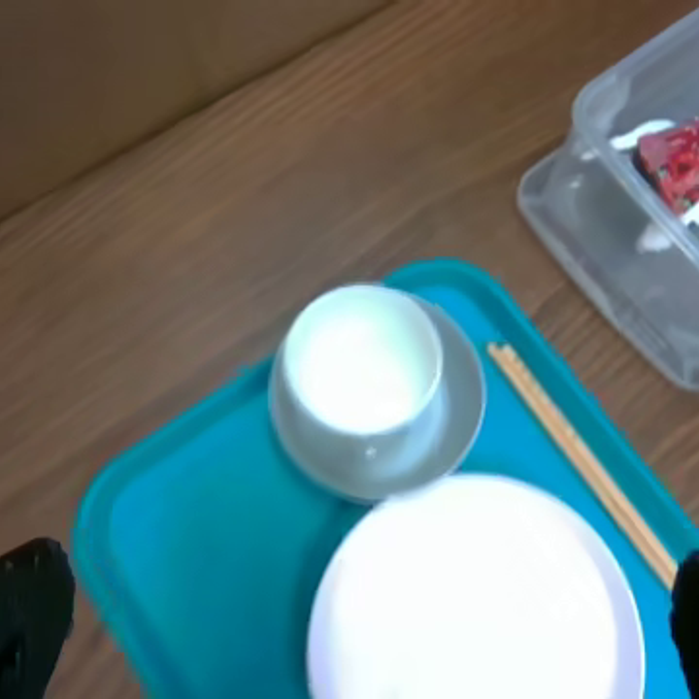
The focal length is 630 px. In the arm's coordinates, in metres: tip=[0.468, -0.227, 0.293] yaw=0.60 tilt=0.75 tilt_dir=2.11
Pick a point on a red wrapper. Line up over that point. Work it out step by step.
Red wrapper: pixel (690, 154)
Going straight down, the gripper lands at: (342, 551)
Gap right in the image ~ 0.220 m
Gap up in the image ~ 0.248 m
Image right, in the arm's axes = (cos(yaw), sin(yaw)) = (cos(0.60), sin(0.60)) = (0.825, 0.565)
Image up, in the arm's axes = (-sin(yaw), cos(yaw)) = (-0.565, 0.825)
Move = gap right * image right + gap up * image up = 0.220 * (0.825, 0.565) + 0.248 * (-0.565, 0.825) = (0.041, 0.329) m
Target = tip + move = (0.468, -0.227) + (0.041, 0.329) = (0.509, 0.102) m
Distance to move = sqrt(0.041**2 + 0.329**2) = 0.332 m
Already lined up (within 0.02 m)? 0.332 >= 0.02, so no
